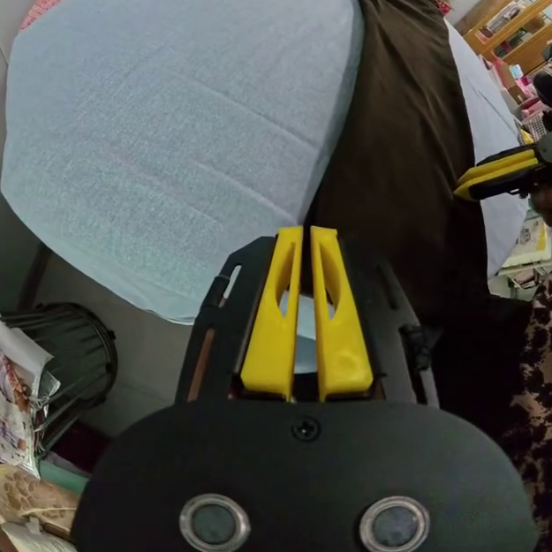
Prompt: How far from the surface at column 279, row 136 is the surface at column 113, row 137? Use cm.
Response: The distance is about 16.0 cm.

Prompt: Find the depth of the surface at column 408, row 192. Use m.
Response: 0.249 m.

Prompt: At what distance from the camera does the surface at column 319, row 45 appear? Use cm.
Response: I'd estimate 25.1 cm.

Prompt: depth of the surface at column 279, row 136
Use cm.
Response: Depth: 21.9 cm.

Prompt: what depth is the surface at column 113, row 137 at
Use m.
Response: 0.174 m from the camera.

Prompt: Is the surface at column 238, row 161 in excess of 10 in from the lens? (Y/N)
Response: N

